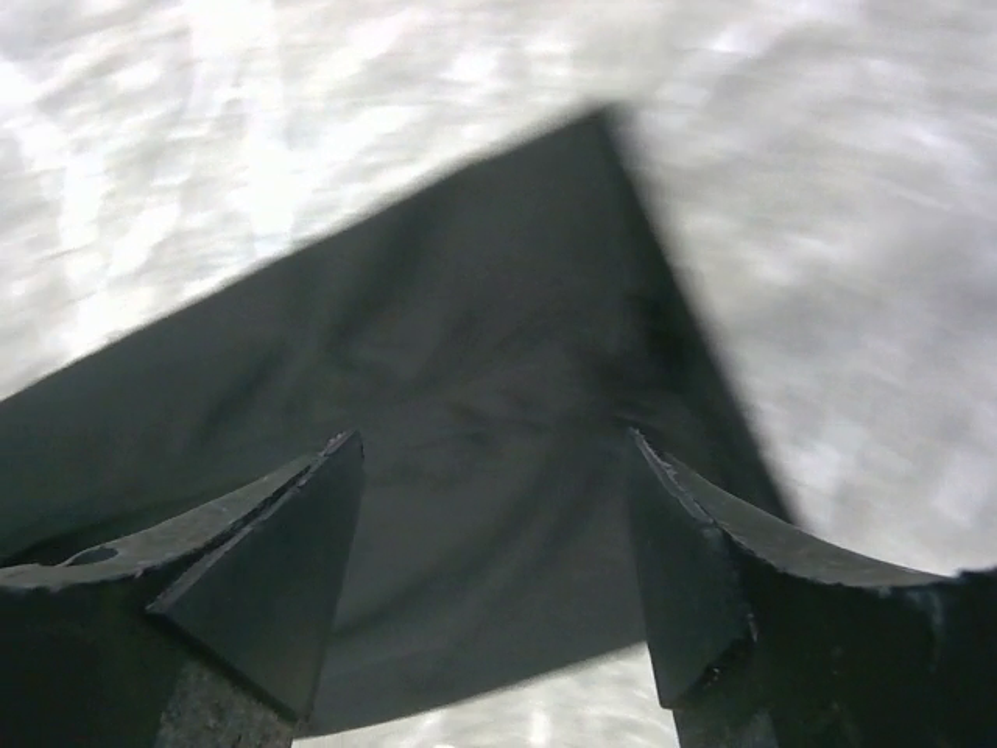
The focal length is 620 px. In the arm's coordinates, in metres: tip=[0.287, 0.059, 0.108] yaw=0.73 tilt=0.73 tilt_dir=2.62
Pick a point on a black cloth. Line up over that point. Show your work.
Black cloth: at (500, 323)
Spot straight below the gripper: (568, 373)
Offset right in the image ≈ -0.027 m
Offset up in the image ≈ 0.019 m
Image right, in the arm's axes = (cos(yaw), sin(yaw)) = (cos(0.73), sin(0.73)) = (0.745, 0.667)
Image up, in the arm's axes = (-sin(yaw), cos(yaw)) = (-0.667, 0.745)
Move = offset right × image right + offset up × image up = -0.027 × (0.745, 0.667) + 0.019 × (-0.667, 0.745) = (-0.033, -0.004) m
Goal = tip + move = (0.287, 0.059) + (-0.033, -0.004) = (0.254, 0.055) m
Distance to move = √((-0.033)² + (-0.004)²) = 0.033 m
Lined up to begin with (within 0.02 m)? 0.033 ≥ 0.02, so no
